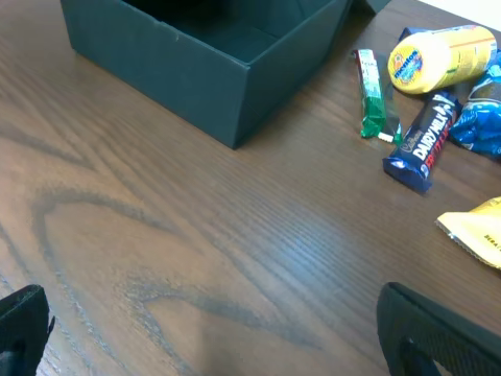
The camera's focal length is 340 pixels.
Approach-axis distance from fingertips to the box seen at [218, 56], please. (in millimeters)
164

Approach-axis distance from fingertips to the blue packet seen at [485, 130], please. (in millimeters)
206

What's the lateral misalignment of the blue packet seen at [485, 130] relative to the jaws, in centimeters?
right by 23.2

